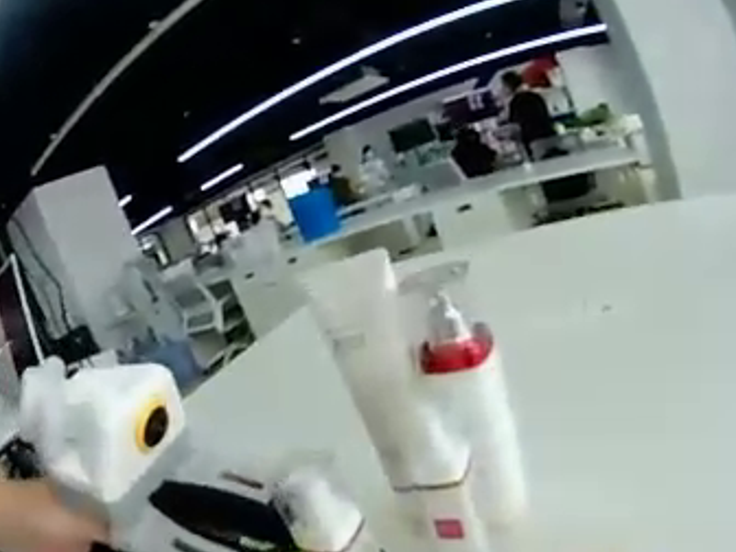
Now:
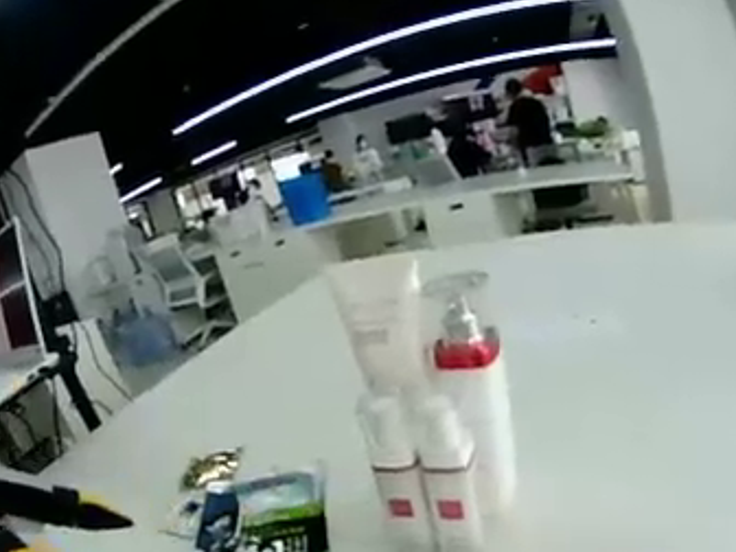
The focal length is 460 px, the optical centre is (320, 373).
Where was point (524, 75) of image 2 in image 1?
[520, 70]
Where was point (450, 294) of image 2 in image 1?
[430, 290]
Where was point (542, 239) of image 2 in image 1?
[545, 230]
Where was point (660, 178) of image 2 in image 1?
[665, 158]
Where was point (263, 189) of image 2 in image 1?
[275, 209]
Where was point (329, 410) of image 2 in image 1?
[334, 426]
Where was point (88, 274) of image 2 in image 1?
[105, 307]
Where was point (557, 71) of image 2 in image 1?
[553, 62]
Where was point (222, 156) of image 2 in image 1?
[230, 180]
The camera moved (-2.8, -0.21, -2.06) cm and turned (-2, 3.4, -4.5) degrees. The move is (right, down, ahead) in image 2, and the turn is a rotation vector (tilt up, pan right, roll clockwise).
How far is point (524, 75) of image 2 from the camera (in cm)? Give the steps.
Match in image 1: (520, 70)
Lens distortion: too large to triangulate
Depth by eye ~ 458.2 cm
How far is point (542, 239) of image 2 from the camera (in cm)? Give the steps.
Match in image 1: (545, 230)
Lens distortion: too large to triangulate
Depth by eye ~ 94.7 cm
